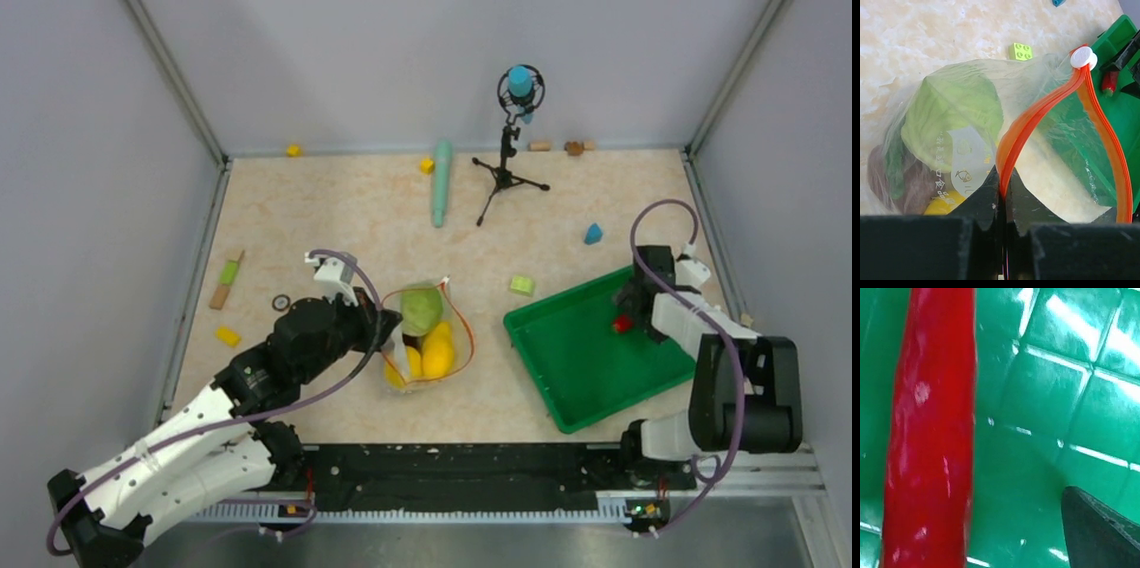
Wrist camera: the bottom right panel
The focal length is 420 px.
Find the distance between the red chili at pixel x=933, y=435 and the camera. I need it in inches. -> 4.8 inches
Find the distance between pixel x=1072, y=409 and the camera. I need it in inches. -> 5.8 inches
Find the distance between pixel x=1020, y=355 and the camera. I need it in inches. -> 5.6 inches
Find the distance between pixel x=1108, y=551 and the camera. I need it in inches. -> 4.0 inches
